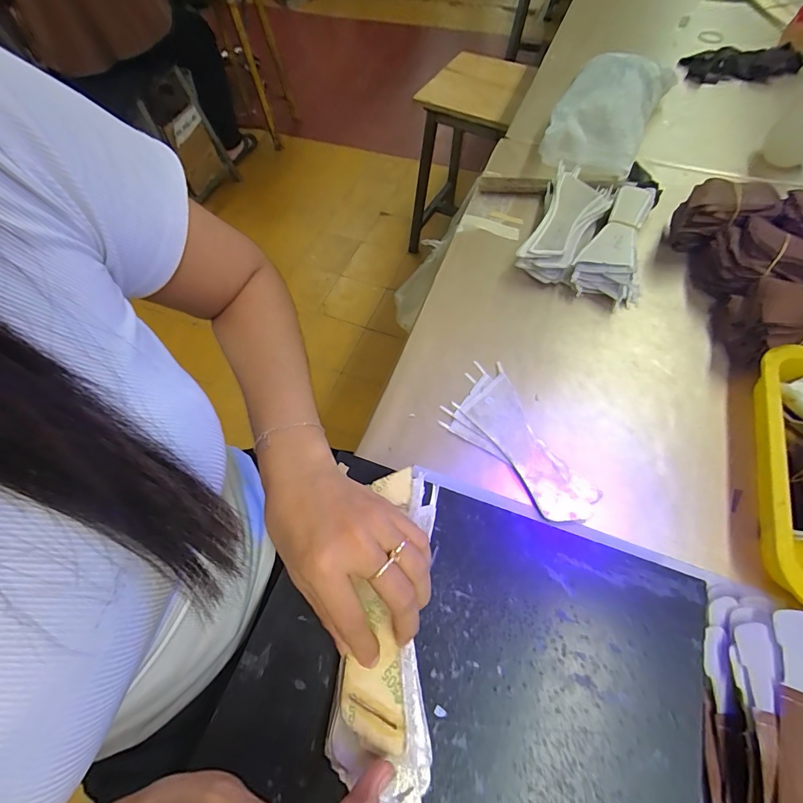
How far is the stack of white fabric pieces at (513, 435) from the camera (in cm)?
40.1
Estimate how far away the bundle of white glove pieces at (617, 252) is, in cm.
51.0
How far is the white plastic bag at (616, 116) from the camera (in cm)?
64.4
